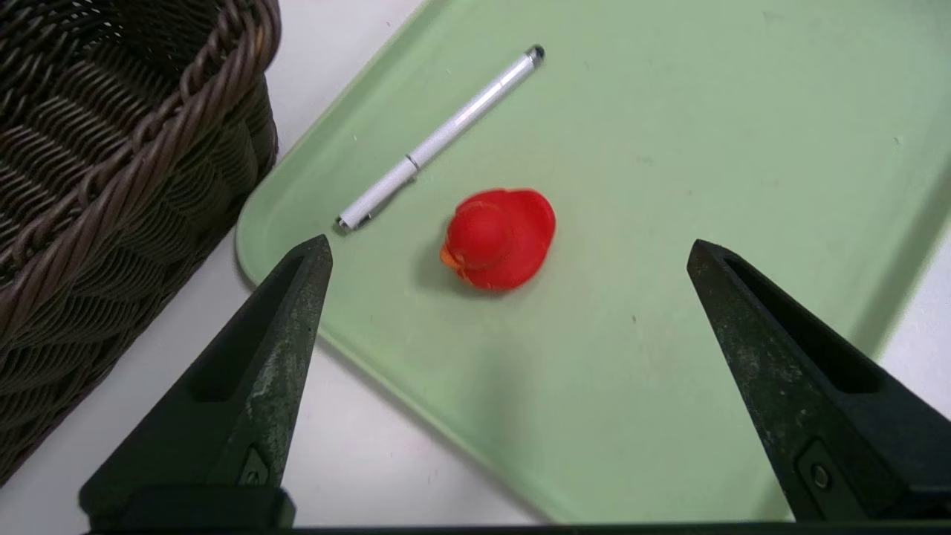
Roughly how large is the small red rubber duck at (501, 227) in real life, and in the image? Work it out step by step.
Real span ≈ 4.6 cm
Endpoints: (481, 289), (514, 189)
Span in pixels = sqrt((514 - 481)^2 + (289 - 189)^2) = 105 px
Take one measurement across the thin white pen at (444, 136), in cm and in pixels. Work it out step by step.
Real span ≈ 14.0 cm
Endpoints: (341, 228), (543, 49)
Span in pixels = sqrt((543 - 341)^2 + (228 - 49)^2) = 270 px
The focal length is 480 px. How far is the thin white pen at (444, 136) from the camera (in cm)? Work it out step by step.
Depth = focal length * real span / span in pixels = 480 * 14.0 / 270 = 24.9 cm
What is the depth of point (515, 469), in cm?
19.9
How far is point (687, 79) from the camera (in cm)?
24.4
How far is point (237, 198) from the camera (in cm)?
22.2
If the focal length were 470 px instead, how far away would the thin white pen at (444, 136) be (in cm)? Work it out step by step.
Depth = focal length * real span / span in pixels = 470 * 14.0 / 270 = 24.4 cm
